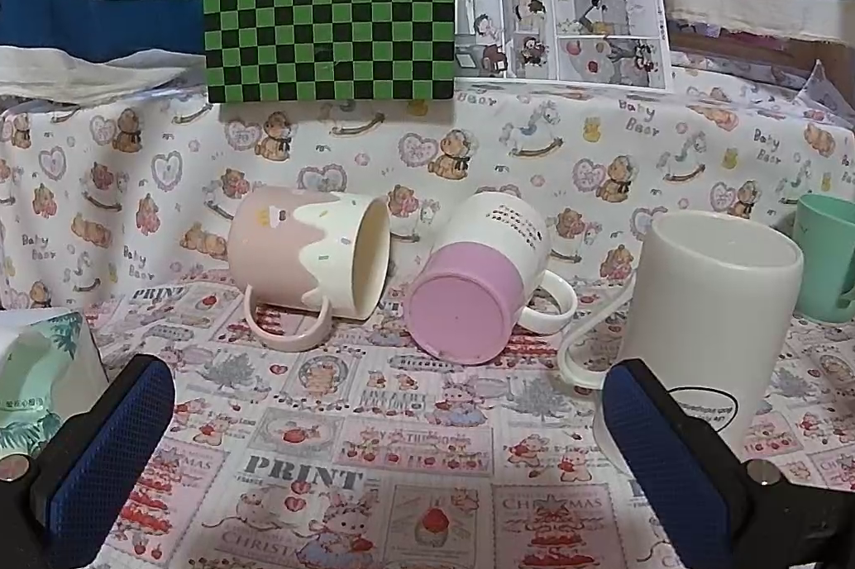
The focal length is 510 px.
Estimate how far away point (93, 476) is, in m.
0.067
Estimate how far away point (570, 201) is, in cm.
37.3
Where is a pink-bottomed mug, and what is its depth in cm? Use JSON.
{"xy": [480, 278], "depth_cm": 26.4}
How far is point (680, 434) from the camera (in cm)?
7.2
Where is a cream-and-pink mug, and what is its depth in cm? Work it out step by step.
Pixel: (311, 252)
Edges: (299, 351), (313, 192)
Size in pixels = √((313 - 299)² + (351 - 192)²) = 160 px
Actual size ≈ 10.0 cm
Depth = focal length · actual size / size in pixels = 510 · 10.0 / 160 = 31.9 cm
